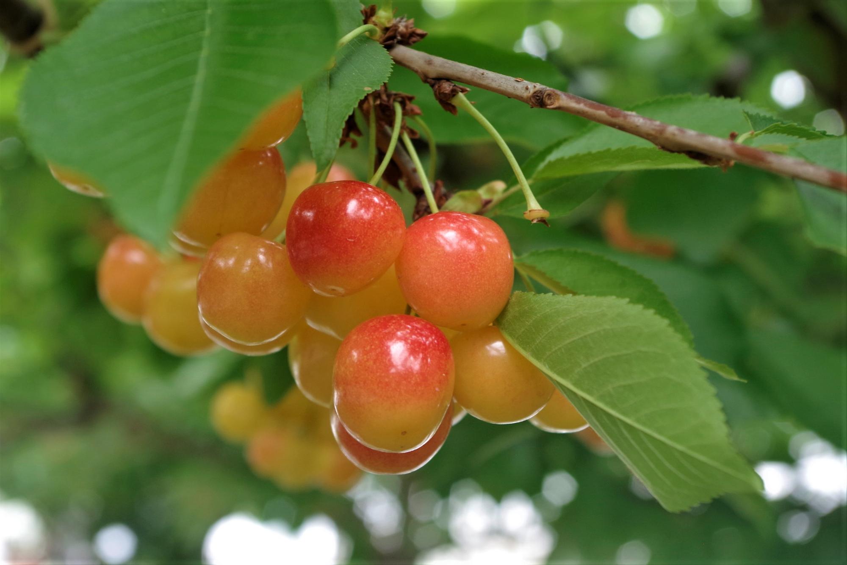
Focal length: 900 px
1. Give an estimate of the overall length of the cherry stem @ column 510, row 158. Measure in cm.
Approx. 2.8 cm
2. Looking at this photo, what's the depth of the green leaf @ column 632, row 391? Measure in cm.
Approx. 15.1 cm
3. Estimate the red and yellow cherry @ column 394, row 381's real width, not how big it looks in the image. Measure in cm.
Approx. 2.1 cm
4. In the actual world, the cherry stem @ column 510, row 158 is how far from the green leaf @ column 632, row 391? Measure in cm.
Approx. 5.0 cm
